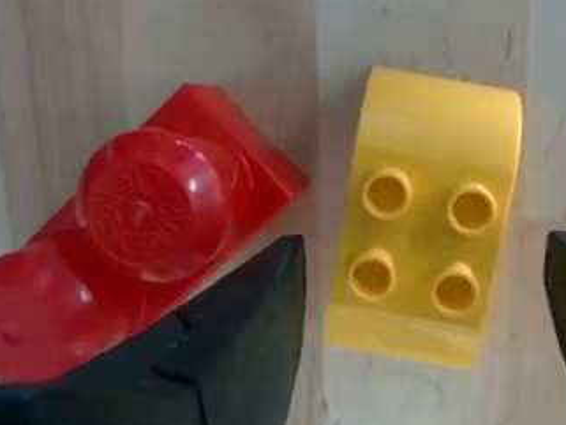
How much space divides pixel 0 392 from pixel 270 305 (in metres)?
0.045

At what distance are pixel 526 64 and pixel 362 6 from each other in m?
0.038

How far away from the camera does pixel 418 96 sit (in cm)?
11.4

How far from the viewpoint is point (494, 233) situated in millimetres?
104

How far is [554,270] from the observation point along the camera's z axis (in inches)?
3.76

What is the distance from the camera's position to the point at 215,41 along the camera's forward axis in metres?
0.130

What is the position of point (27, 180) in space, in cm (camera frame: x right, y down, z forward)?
(-5.9, -0.8, 14.6)

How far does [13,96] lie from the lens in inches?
5.63

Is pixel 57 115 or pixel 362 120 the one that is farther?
pixel 57 115

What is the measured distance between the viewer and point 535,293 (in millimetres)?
126

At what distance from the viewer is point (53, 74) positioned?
0.459 feet

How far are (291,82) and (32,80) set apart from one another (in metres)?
0.060

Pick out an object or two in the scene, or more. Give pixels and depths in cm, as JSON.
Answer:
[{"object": "yellow brick", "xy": [424, 214], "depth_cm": 10.8}, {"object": "red brick", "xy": [111, 235], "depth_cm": 10.3}]

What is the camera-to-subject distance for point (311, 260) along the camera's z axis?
136 millimetres

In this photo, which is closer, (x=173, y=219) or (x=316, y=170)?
(x=173, y=219)

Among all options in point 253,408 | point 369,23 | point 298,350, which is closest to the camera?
point 253,408

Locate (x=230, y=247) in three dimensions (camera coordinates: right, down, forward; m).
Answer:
(-0.009, 0.006, 0.112)

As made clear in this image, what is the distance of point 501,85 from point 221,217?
0.066 m
